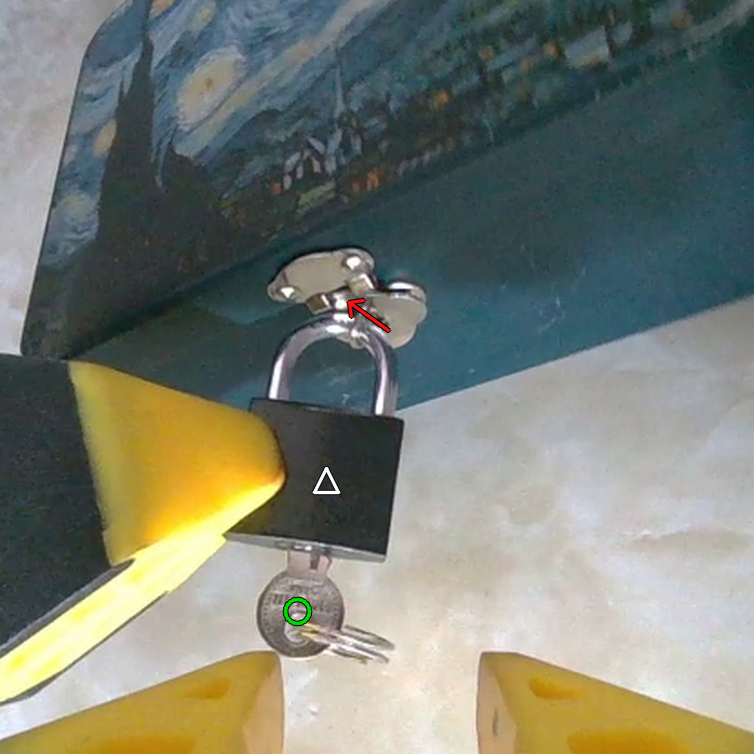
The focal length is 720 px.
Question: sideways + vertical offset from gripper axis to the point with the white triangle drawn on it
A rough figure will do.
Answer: Left by 1 cm; up by 0 cm.

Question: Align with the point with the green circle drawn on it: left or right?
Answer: Left.

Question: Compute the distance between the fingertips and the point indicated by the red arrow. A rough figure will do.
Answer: 8 cm.

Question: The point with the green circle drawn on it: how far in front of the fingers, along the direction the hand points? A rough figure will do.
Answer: 4 cm.

